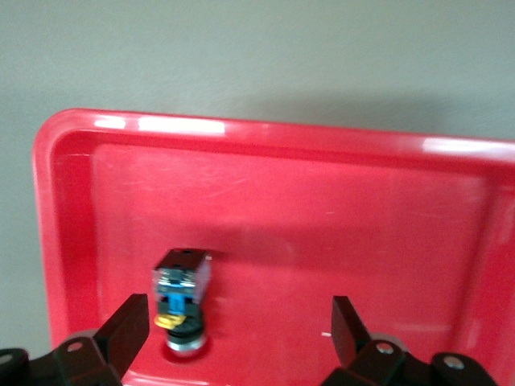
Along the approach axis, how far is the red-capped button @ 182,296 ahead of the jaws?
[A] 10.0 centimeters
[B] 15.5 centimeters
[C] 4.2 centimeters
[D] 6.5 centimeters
[C]
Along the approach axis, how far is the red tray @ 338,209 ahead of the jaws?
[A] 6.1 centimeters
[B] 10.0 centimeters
[A]
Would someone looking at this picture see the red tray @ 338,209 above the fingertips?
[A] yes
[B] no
[A]
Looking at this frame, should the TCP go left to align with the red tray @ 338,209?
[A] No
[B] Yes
[A]
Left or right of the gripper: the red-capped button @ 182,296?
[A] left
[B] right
[A]
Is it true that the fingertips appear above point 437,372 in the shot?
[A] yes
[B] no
[A]
